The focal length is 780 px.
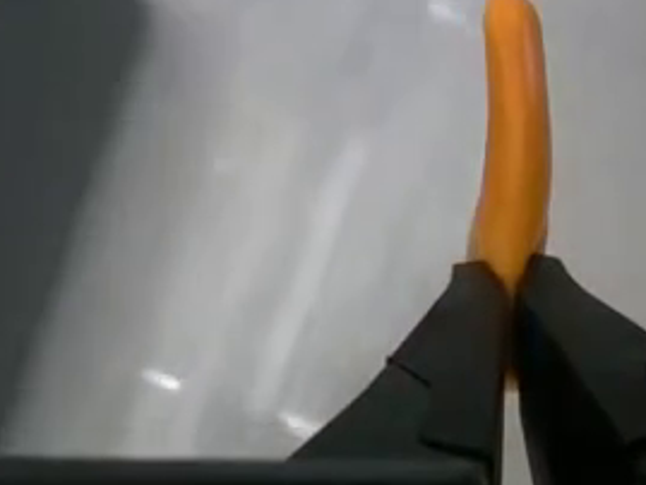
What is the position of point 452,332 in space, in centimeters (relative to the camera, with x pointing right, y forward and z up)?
(1.4, 8.3, -1.0)

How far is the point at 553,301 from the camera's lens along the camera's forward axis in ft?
0.30

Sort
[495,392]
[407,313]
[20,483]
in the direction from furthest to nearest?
1. [407,313]
2. [495,392]
3. [20,483]

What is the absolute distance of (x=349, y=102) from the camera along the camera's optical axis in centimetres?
23.9

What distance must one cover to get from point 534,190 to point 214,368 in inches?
5.58

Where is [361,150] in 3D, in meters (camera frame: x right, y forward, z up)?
(0.012, 0.236, 0.028)

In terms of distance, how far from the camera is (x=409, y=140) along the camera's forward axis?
235mm

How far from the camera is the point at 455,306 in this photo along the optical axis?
0.09 m

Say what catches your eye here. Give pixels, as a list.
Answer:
- thin orange carrot-like stick [510, 118]

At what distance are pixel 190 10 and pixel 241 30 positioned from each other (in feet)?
0.06

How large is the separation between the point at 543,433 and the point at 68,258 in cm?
17.7

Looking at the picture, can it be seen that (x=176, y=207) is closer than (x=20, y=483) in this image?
No

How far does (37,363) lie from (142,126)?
7.3cm

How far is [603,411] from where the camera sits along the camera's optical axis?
6.5 cm

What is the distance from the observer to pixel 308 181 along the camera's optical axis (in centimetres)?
23.5

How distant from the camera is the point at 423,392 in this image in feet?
0.23

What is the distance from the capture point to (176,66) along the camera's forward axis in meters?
0.24
